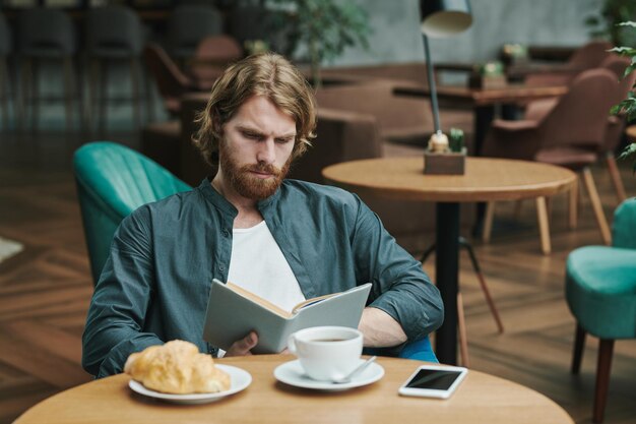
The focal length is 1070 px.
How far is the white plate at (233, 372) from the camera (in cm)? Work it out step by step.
Endpoints: (136, 392), (249, 373)
Actual size ≈ 15.3 cm
Apparent size = sqrt((249 - 136)^2 + (392 - 373)^2) = 115 px
Distance from the camera = focal length * actual size / apparent size = 1070 * 15.3 / 115 = 142.4 cm
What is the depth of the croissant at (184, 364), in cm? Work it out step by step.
Endpoints: (125, 373), (227, 374)
Actual size ≈ 13.6 cm
Apparent size = sqrt((227 - 125)^2 + (374 - 373)^2) = 102 px
Distance from the camera = focal length * actual size / apparent size = 1070 * 13.6 / 102 = 142.7 cm
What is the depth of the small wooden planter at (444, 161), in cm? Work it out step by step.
Endpoints: (423, 162), (465, 163)
Actual size ≈ 13.4 cm
Apparent size = sqrt((465 - 423)^2 + (163 - 162)^2) = 42 px
Distance from the camera = focal length * actual size / apparent size = 1070 * 13.4 / 42 = 341.4 cm
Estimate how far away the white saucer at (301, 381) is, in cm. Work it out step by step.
Endpoints: (273, 372), (383, 376)
Actual size ≈ 15.4 cm
Apparent size = sqrt((383 - 273)^2 + (376 - 372)^2) = 110 px
Distance from the camera = focal length * actual size / apparent size = 1070 * 15.4 / 110 = 149.8 cm
